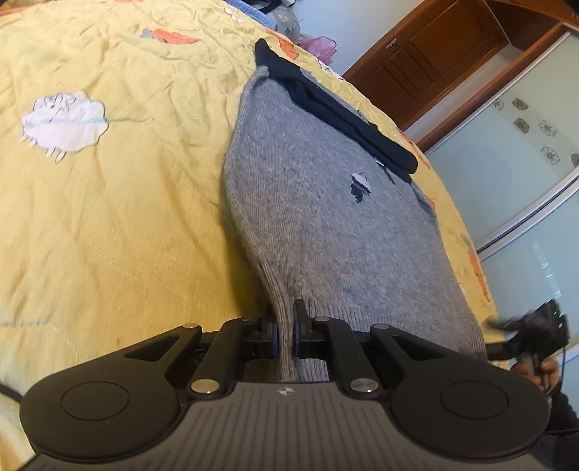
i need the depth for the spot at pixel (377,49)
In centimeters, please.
About 185.3 centimeters
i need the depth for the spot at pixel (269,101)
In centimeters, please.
About 30.2 centimeters
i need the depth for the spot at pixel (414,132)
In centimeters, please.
About 241.6 centimeters
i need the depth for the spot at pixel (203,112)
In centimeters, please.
About 21.3 centimeters
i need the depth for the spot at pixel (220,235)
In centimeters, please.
About 16.2 centimeters
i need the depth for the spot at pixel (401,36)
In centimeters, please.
About 171.9 centimeters
